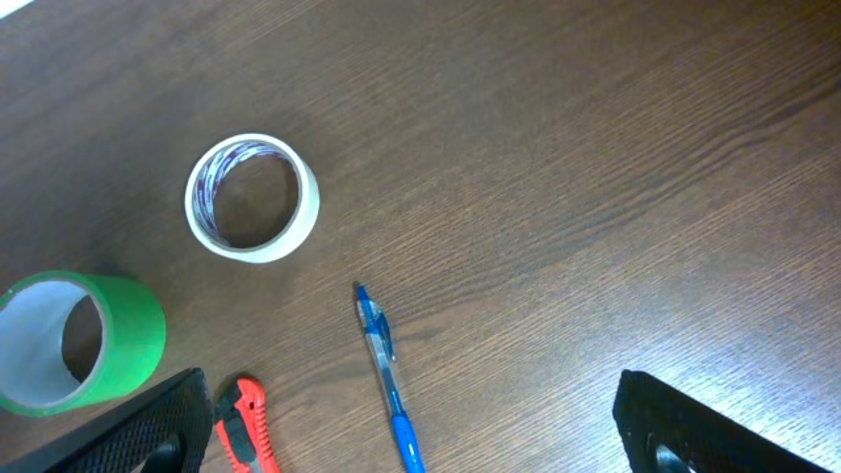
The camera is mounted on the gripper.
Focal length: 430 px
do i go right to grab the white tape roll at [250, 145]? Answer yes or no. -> no
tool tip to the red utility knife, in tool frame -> 11.9 cm to the left, 15.3 cm down and 14.0 cm forward
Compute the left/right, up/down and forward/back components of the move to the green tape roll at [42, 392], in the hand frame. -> 24.7 cm to the left, 13.8 cm down and 13.6 cm forward
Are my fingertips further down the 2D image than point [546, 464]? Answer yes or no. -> no
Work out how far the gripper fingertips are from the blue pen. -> roughly 20.0 cm
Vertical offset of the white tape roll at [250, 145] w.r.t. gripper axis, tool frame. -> 0.2 cm up
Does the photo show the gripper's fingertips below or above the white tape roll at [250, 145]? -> below
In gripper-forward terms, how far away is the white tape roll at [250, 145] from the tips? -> roughly 23.8 cm
